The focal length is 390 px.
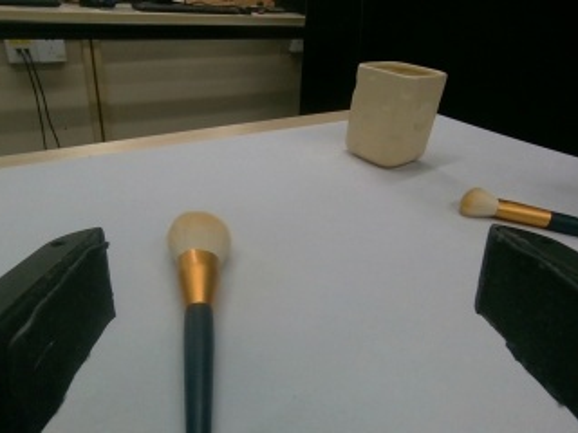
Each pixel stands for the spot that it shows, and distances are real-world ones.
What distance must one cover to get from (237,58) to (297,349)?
1662 millimetres

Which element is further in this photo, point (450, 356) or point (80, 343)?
point (450, 356)

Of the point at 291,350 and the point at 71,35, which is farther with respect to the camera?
the point at 71,35

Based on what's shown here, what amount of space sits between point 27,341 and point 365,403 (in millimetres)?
183

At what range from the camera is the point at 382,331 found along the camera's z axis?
0.250 metres

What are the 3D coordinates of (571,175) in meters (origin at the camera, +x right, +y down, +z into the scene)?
(0.357, -0.052, 0.527)

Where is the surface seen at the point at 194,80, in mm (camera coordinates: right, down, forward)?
(-398, -569, 1607)

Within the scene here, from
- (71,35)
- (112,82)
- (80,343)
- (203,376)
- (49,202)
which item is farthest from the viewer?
(112,82)

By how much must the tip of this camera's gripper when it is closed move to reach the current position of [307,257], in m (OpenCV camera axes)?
(0.014, 0.024, 0.194)

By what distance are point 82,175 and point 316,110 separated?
120.7 cm

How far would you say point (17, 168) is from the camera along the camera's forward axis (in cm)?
38.2

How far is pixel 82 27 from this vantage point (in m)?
0.955

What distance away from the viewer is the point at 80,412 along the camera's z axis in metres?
0.178

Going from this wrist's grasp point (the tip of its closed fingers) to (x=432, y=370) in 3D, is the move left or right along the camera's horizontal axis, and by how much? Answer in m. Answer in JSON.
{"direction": "right", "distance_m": 0.081}

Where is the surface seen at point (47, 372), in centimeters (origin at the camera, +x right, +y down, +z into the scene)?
(-4.2, 2.7, 6.4)

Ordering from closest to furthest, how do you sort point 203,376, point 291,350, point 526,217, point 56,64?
point 203,376
point 291,350
point 526,217
point 56,64

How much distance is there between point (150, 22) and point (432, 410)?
3.887ft

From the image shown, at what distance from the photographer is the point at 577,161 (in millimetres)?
575

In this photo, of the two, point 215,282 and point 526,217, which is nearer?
point 215,282

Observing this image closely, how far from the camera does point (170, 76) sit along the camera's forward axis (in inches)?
60.57

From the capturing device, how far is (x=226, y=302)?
0.254 metres

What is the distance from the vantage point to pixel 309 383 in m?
0.210

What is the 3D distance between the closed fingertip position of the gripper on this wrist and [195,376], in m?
0.113

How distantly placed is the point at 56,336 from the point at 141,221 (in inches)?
10.78

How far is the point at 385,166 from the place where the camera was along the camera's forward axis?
484 millimetres

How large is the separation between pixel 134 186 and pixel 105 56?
1.225 metres

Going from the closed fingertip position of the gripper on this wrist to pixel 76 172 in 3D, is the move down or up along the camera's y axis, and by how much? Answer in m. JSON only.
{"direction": "up", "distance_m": 0.054}
